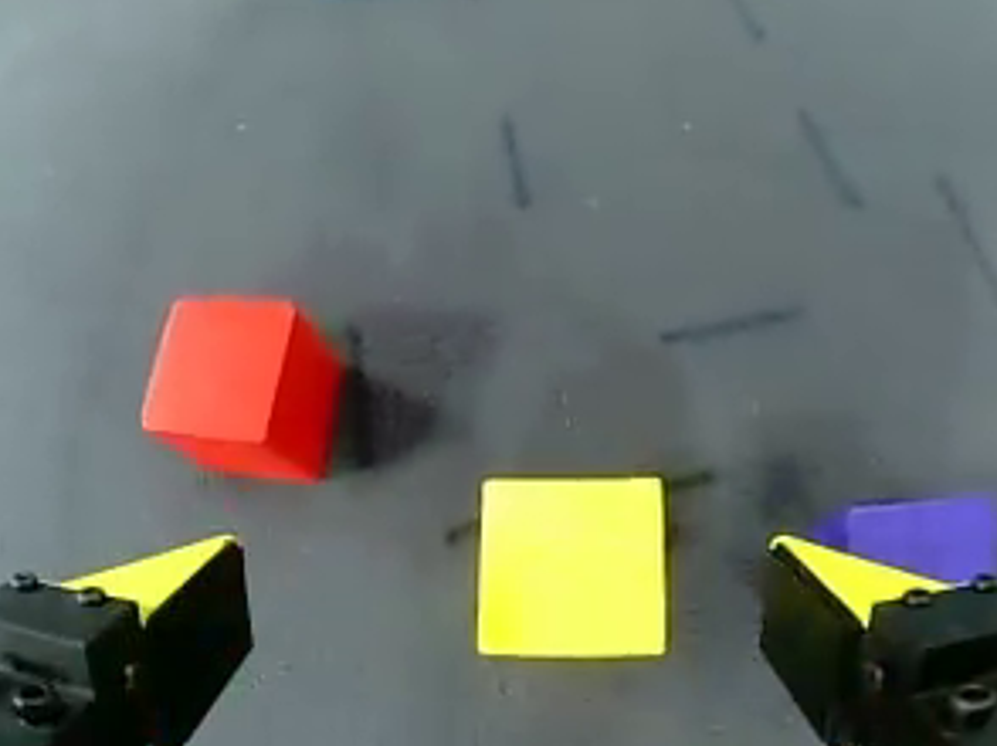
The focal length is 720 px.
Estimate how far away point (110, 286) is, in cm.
18.1
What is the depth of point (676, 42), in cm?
20.4
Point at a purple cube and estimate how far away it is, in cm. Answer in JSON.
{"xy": [917, 530], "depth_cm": 10.6}
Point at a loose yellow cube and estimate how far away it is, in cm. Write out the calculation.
Location: (571, 564)
Opposite edges: (479, 567), (666, 567)
Size in pixels = 666 - 479 = 187 px
Actual size ≈ 3.0 cm
Depth = focal length × actual size / size in pixels = 720 × 3.0 / 187 = 11.6 cm
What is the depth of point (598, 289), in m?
0.167
